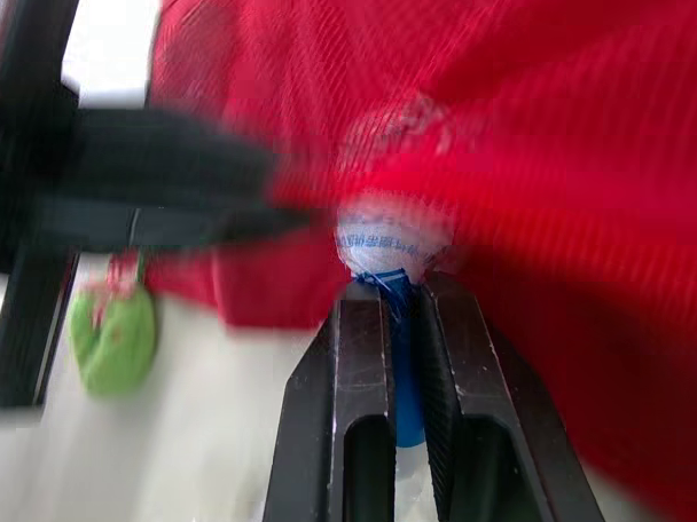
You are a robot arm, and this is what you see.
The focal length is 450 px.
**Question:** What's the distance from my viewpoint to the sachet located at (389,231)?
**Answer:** 8.3 cm

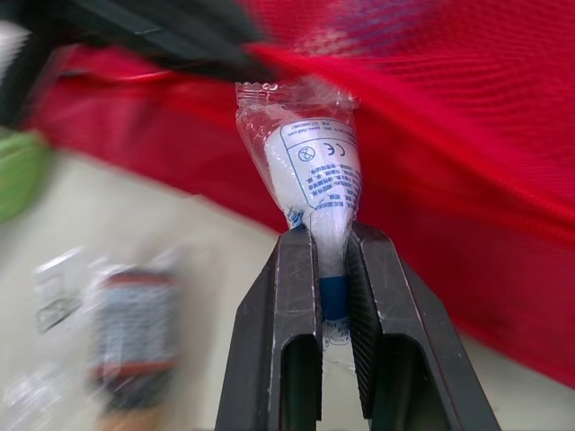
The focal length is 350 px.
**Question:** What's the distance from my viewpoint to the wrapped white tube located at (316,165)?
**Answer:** 9.2 cm

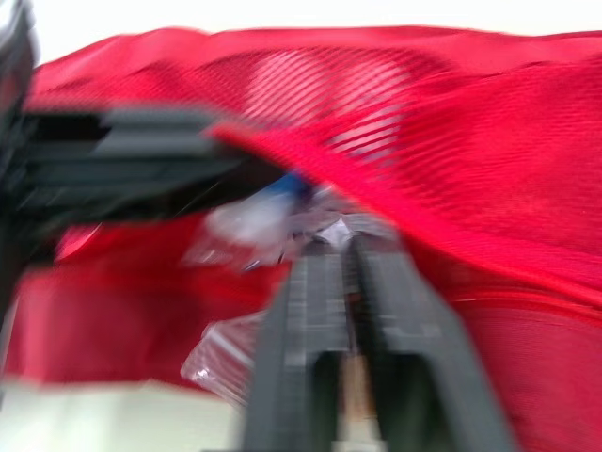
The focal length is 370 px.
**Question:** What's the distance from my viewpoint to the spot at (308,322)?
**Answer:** 6.0 cm

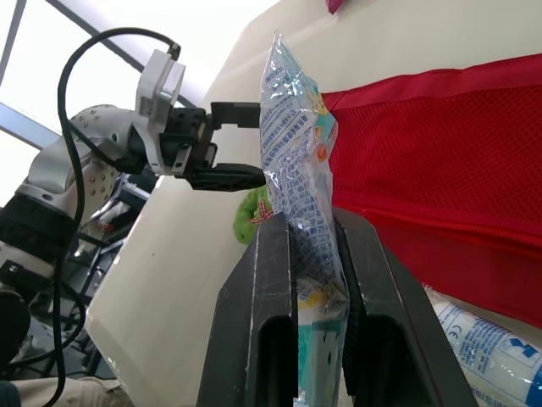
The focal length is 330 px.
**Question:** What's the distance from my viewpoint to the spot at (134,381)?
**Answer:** 40.1 cm

